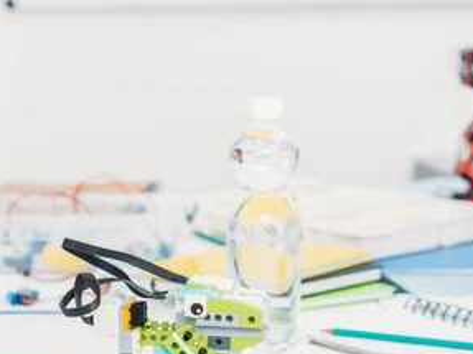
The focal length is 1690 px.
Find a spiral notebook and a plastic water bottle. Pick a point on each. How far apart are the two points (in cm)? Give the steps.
Spiral notebook: pixel (472, 328), depth: about 150.7 cm
Plastic water bottle: pixel (267, 221), depth: about 159.8 cm
Gap in the image plane: about 20.6 cm
Depth gap = 159.8 - 150.7 = 9.1 cm
Straight-line distance = sqrt(gap in the image plane^2 + depth gap^2) = sqrt(20.6^2 + 9.1^2) = 22.5 cm
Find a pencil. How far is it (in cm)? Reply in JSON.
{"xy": [414, 340], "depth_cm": 147.5}
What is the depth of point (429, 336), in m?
1.485
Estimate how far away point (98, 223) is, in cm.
177.6
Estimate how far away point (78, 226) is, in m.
1.785
